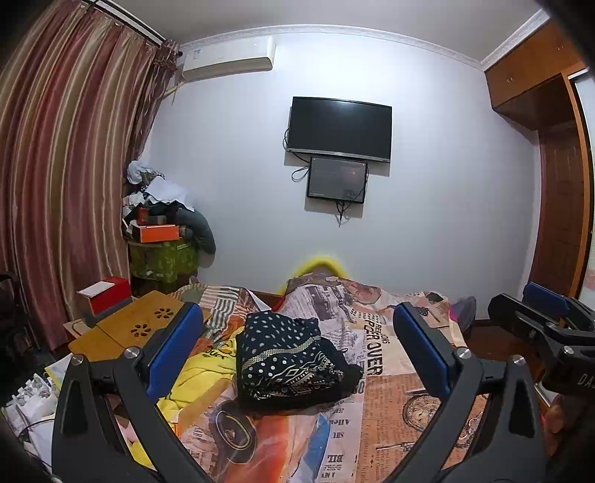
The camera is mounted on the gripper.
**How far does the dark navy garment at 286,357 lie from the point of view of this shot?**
420 millimeters

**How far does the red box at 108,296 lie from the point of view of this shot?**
749 millimeters

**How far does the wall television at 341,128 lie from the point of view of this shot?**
1429 millimeters

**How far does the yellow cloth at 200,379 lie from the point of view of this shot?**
412 millimeters

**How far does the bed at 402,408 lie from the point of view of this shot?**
353 millimeters

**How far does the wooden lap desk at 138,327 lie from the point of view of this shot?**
609 millimeters

